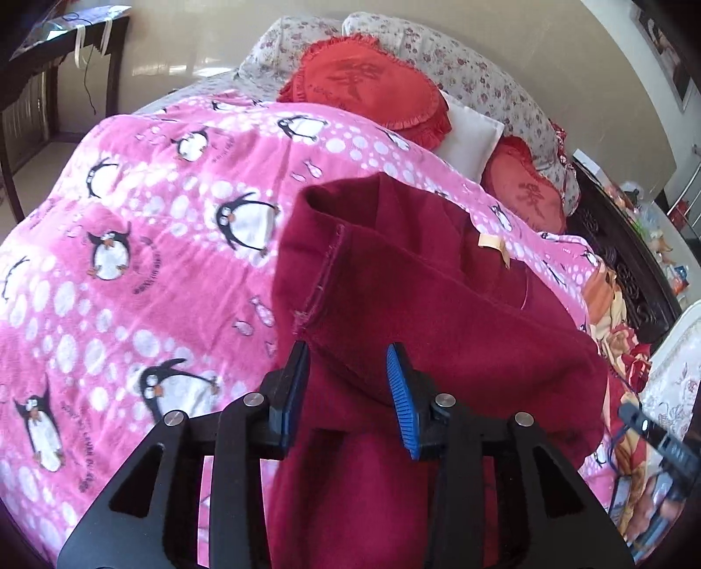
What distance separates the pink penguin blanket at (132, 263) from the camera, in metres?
About 0.147 metres.

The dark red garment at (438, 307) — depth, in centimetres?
I'd say 15.7 centimetres.

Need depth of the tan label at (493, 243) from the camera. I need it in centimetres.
Estimated at 24.8 centimetres.

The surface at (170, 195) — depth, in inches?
Around 7.2 inches.

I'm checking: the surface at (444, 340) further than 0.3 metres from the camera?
No

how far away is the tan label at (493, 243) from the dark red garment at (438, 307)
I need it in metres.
Straight line: 0.143 metres.

